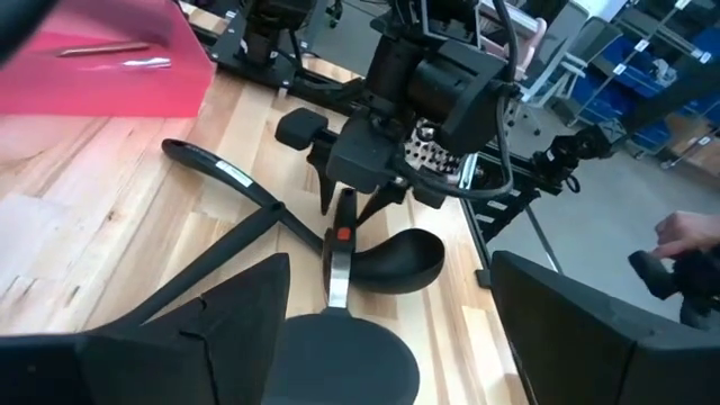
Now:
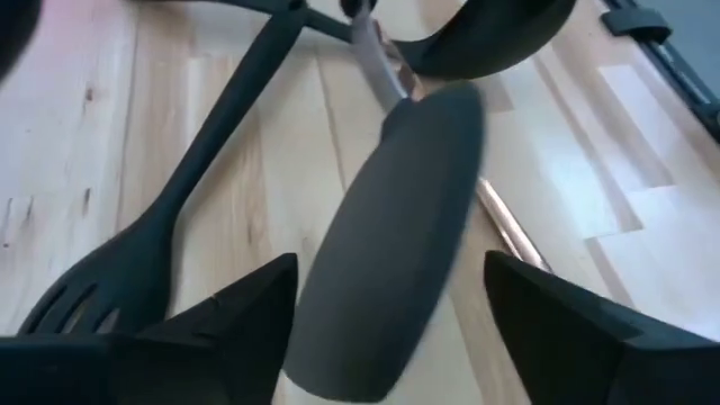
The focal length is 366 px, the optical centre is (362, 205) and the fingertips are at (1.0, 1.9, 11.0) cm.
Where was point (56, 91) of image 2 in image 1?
[88, 205]
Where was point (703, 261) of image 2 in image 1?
out of view
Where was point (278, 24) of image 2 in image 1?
[261, 217]
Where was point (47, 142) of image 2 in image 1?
[65, 241]
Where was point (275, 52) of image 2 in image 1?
[251, 235]
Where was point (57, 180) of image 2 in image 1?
[59, 272]
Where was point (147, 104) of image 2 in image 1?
[148, 235]
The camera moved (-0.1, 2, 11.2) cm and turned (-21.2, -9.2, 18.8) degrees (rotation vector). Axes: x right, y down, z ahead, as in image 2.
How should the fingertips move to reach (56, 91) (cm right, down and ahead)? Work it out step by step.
Same point in image 1: (88, 205)
Lens distortion: small
Without the rotation = (88, 205) rotated by (21.2, 9.2, -18.8) degrees = (157, 149)
Disparity in x = 157 - 56 = 101 px
Pixels from centre = 157 - 362 = -205 px
Depth = (focal length * move right - pixels from centre * move ahead) / disparity = (366 * (-0.1) - (-205) * 11.2) / 101 = (-36.6 - (-2296)) / 101 = 2259.4 / 101 = 22.4 cm
Right of the camera: about -19.0 cm
Down from the camera: about -7.1 cm
From the fingertips = (right, down, depth) - fingertips = (-19.0, -7.1, 22.4) - (1.0, 1.9, 11.0) = (-20.0, -9.0, 11.4) cm
Would closing now pinch that exact spot? no
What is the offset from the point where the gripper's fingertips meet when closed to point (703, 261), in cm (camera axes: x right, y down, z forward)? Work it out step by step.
Same point in image 1: out of view, so can't triangulate
Depth by eye: about 21.5 cm
Right of the camera: about 20.4 cm
Down from the camera: about 3.3 cm
From the fingertips = (right, down, depth) - fingertips = (20.4, 3.3, 21.5) - (1.0, 1.9, 11.0) = (19.4, 1.4, 10.5) cm
Would closing now pinch that exact spot? no
